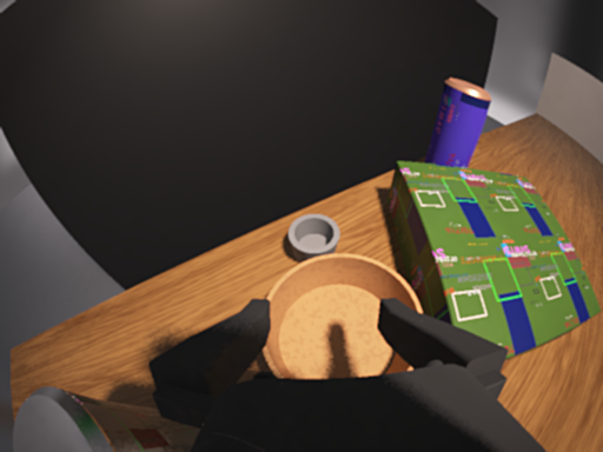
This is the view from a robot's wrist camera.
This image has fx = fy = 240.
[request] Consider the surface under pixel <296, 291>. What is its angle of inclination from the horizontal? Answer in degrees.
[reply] ~79°
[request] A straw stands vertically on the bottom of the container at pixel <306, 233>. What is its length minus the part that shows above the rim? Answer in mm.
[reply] ~19 millimetres
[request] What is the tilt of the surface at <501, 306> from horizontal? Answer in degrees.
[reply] ~0°
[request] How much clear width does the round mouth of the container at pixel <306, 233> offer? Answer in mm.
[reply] ~32 millimetres
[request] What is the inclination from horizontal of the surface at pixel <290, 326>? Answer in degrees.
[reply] ~0°
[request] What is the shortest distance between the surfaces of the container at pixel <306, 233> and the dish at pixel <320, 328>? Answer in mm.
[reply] ~13 millimetres
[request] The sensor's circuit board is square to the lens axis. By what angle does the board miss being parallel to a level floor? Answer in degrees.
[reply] ~42°
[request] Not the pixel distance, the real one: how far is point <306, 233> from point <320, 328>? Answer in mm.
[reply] ~88 millimetres
